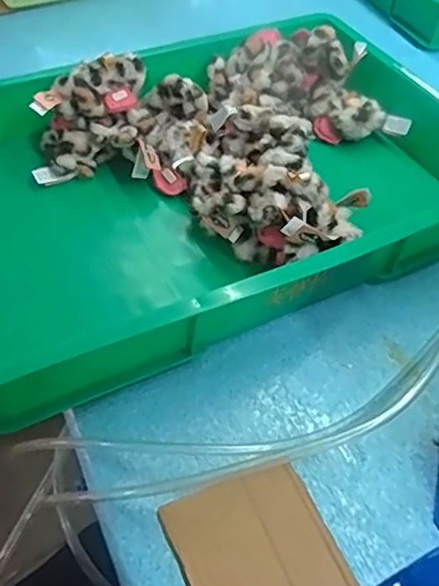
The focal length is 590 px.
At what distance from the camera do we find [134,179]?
2.051 ft

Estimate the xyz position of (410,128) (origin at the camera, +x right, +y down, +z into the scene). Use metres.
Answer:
(0.223, -0.192, 0.687)

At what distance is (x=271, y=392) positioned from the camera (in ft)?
1.671

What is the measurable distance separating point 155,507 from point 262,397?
4.76 inches

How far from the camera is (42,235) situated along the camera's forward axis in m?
0.608

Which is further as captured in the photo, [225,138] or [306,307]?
[225,138]

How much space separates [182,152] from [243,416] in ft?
0.906

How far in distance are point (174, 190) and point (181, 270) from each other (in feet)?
0.308

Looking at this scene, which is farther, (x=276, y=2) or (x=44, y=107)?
(x=276, y=2)

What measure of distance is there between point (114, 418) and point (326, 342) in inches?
7.62

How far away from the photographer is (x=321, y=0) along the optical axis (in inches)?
38.97

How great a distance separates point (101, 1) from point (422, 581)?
98.9 centimetres

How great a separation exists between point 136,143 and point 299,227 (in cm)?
21.4

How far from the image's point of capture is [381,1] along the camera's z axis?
3.091 ft

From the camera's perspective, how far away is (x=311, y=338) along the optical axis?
543 millimetres

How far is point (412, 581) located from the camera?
0.468 feet

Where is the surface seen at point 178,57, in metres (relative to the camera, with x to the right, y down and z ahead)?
(-0.050, -0.292, 0.705)

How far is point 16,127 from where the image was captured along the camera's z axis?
646 mm

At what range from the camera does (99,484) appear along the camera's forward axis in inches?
17.74

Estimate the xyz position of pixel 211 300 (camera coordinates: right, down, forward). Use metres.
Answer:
(-0.007, 0.004, 0.452)

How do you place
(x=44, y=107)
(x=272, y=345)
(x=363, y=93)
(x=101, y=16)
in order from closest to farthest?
(x=272, y=345), (x=44, y=107), (x=363, y=93), (x=101, y=16)

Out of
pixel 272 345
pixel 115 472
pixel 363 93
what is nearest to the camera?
pixel 115 472

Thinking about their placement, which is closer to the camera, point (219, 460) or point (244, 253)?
point (219, 460)
